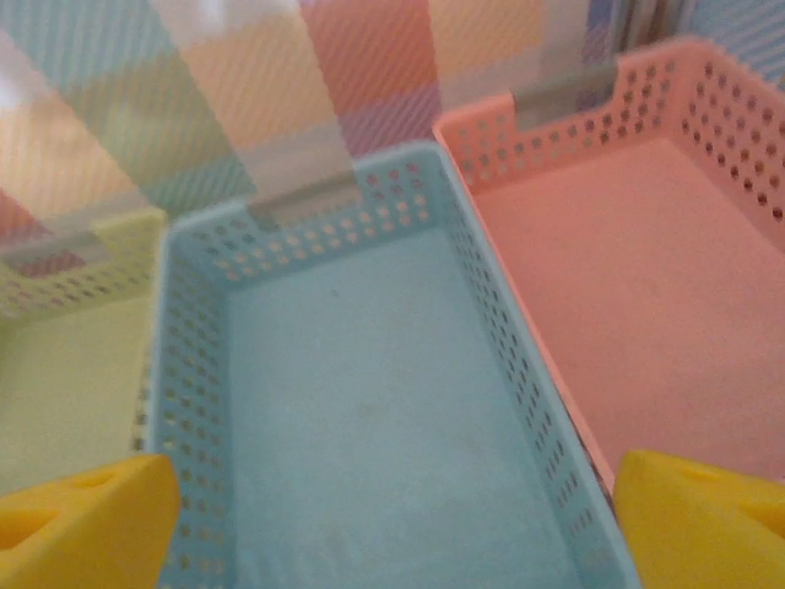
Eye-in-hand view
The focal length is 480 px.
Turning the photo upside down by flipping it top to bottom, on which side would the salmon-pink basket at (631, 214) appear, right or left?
right
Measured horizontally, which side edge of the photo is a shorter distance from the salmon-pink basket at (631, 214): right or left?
right
